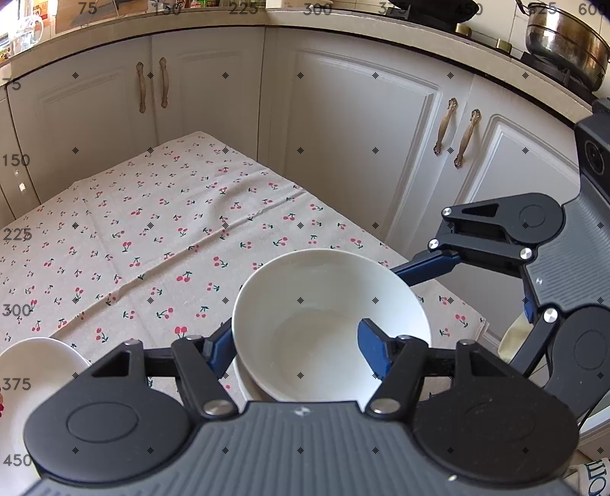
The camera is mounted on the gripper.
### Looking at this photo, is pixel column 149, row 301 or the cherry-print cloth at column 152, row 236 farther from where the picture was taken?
The cherry-print cloth at column 152, row 236

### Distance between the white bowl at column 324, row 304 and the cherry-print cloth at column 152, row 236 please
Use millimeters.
About 241mm

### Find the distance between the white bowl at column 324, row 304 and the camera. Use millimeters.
About 193mm

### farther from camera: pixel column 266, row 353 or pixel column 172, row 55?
Pixel column 172, row 55

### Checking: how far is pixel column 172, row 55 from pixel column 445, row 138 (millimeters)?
About 703mm

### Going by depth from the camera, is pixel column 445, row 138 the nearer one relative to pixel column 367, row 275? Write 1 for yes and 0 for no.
0

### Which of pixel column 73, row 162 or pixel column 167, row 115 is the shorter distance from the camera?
Pixel column 73, row 162

